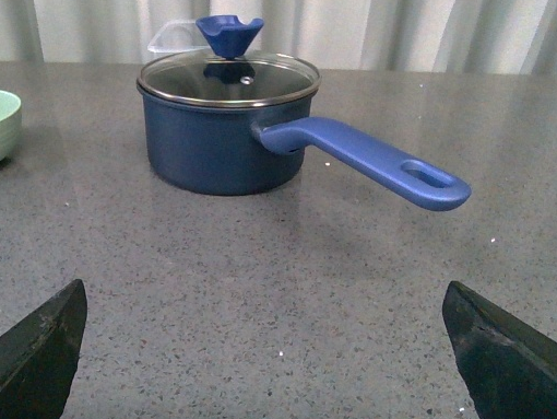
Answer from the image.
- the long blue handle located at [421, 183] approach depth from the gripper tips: 12.2 cm
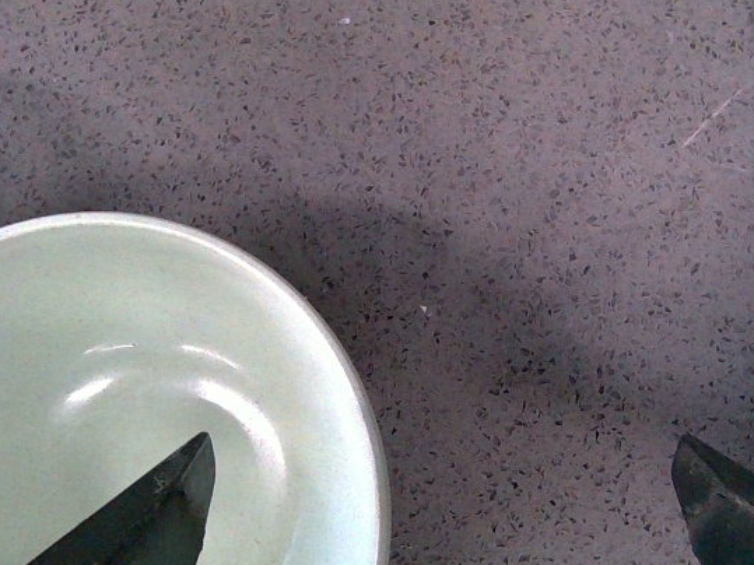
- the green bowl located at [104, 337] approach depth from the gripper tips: 6.2 cm
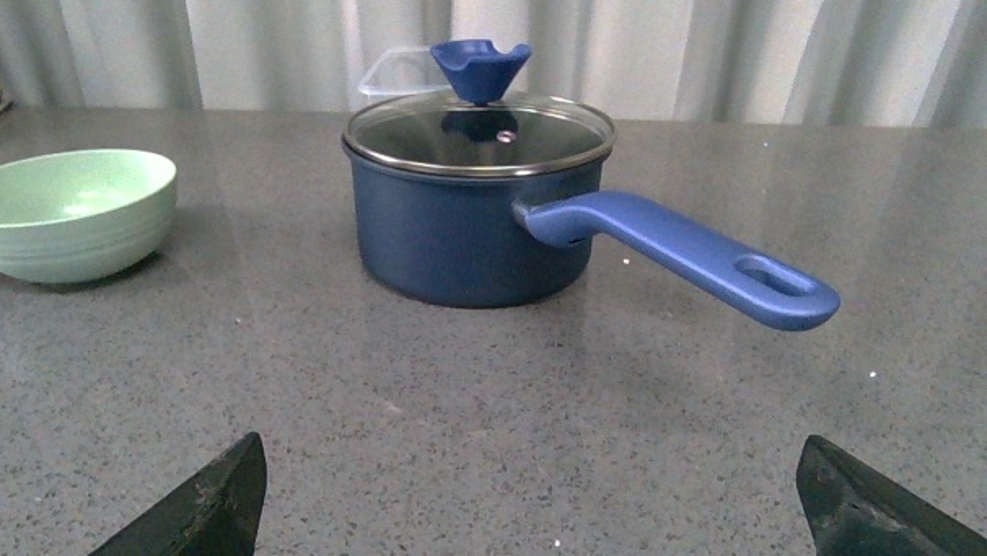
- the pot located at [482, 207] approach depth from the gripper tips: 25.9 cm
